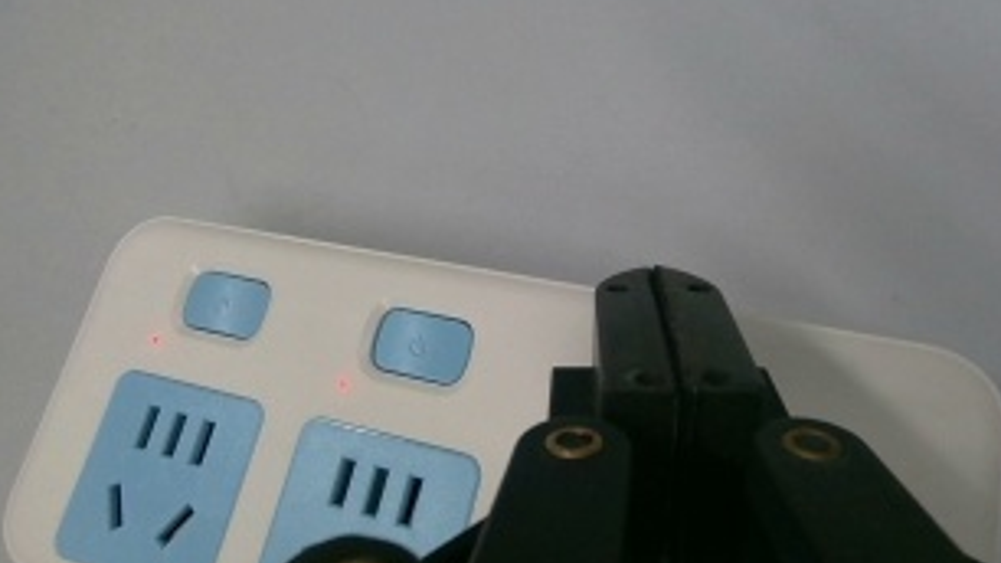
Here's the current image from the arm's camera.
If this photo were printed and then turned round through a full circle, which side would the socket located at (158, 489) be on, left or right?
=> left
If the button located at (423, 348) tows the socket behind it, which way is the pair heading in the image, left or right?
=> right
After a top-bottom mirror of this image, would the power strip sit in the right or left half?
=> left
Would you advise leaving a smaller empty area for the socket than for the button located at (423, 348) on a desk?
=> no
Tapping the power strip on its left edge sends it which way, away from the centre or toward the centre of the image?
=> toward the centre
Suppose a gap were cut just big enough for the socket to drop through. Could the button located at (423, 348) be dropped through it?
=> yes
